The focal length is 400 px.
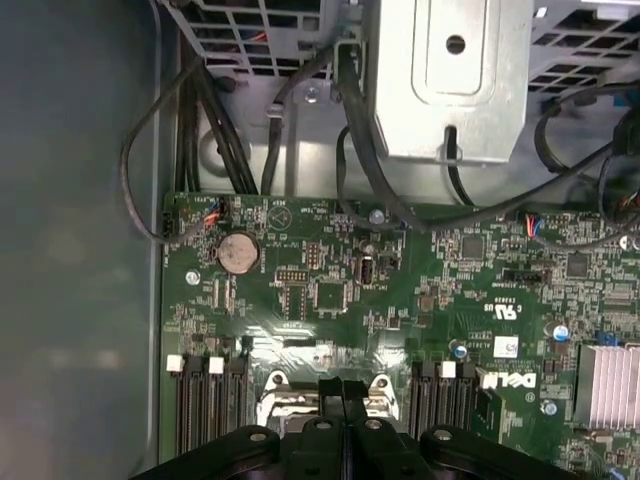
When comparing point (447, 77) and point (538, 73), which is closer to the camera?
point (447, 77)

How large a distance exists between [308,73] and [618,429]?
0.842ft

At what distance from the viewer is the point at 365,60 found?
0.139 meters

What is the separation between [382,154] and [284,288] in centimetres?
10.4

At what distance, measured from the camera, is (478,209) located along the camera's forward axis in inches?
8.23

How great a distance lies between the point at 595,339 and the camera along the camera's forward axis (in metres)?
0.216

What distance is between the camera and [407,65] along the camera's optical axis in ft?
0.406

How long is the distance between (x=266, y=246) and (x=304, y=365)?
67mm

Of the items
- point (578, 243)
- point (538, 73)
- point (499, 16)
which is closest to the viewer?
point (499, 16)

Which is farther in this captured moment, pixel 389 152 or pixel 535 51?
pixel 535 51

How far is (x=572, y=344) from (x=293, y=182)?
0.587 feet

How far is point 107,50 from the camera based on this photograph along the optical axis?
0.487 feet

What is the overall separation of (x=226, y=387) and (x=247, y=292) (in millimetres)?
52

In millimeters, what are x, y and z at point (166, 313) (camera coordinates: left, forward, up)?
(82, 210, -37)

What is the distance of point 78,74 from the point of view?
131mm

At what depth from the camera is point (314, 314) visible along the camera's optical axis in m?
0.212

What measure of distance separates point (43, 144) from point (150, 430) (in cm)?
15.7

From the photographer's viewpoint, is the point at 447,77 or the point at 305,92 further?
the point at 305,92

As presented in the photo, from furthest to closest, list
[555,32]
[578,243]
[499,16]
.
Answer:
[578,243] > [555,32] > [499,16]

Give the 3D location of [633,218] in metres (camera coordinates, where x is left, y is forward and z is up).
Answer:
(-0.163, 0.203, 0.014)

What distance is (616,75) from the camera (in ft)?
0.599

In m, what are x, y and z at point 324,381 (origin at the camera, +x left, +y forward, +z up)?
(-0.002, 0.160, -0.055)

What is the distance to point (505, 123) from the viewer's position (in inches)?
4.94
